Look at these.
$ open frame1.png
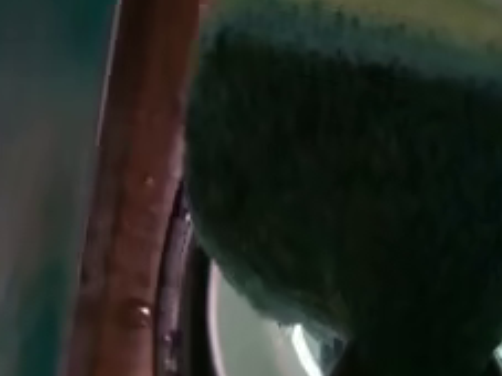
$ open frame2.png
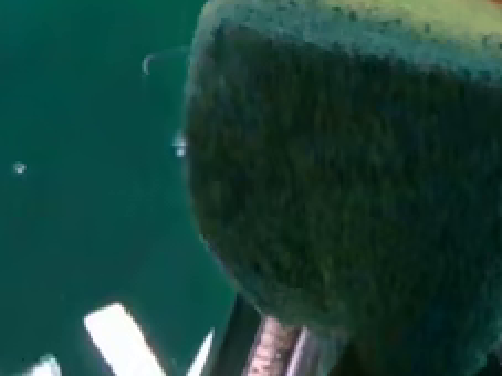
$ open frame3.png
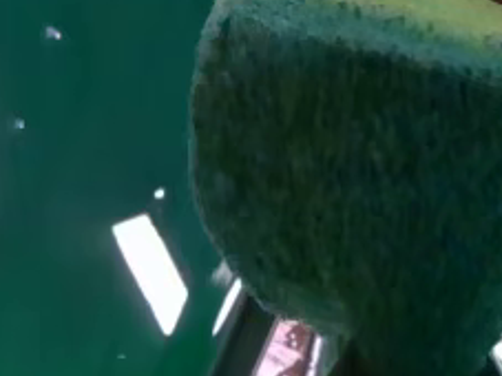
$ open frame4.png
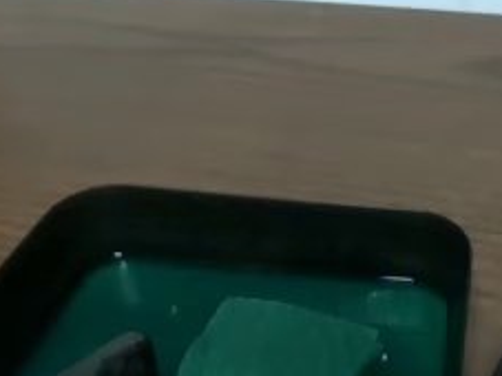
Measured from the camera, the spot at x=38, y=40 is 24.0 in away.
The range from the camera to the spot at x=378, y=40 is 21.8 in.
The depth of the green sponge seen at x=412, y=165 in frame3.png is 2.8 in.
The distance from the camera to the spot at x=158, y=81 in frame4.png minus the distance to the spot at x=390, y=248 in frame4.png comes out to 7.8 in.
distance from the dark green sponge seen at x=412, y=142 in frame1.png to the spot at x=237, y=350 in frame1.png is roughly 4.4 in
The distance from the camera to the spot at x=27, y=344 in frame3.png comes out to 9.9 in.
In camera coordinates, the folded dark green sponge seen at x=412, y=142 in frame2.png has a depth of 2.8 in.
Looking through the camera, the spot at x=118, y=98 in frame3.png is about 8.9 in away.
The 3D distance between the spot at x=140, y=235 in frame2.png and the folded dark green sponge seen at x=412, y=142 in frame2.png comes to 7.1 in.
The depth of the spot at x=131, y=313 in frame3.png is 9.7 in.
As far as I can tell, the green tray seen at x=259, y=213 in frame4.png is 13.7 in from the camera.
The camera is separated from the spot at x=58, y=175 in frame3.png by 9.2 in.
